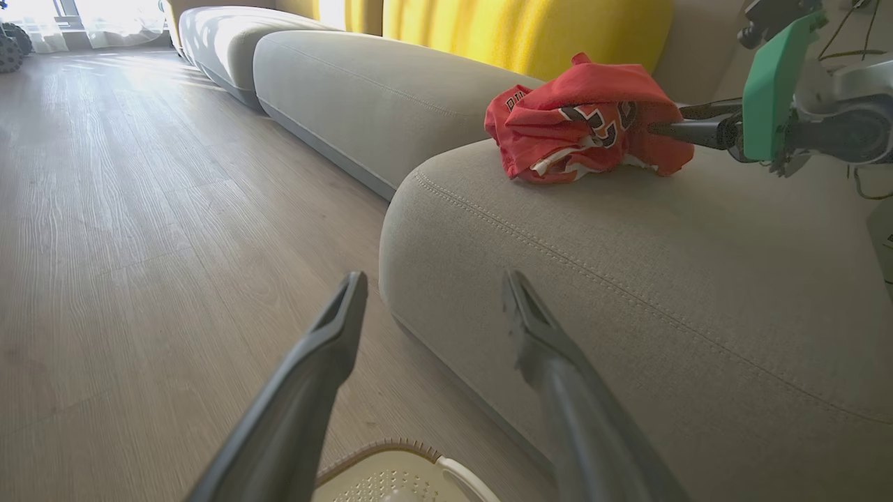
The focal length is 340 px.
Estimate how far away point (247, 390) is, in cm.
53.4
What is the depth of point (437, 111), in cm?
75.4
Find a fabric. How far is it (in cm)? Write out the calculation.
Position in the image: (566, 127)
Opposite edges: (484, 123), (678, 110)
Apparent size = sqrt((678 - 484)^2 + (123 - 110)^2) = 194 px
Real size ≈ 21.1 cm
Depth = focal length * real size / apparent size = 340 * 21.1 / 194 = 37.0 cm
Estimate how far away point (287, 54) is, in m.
1.171
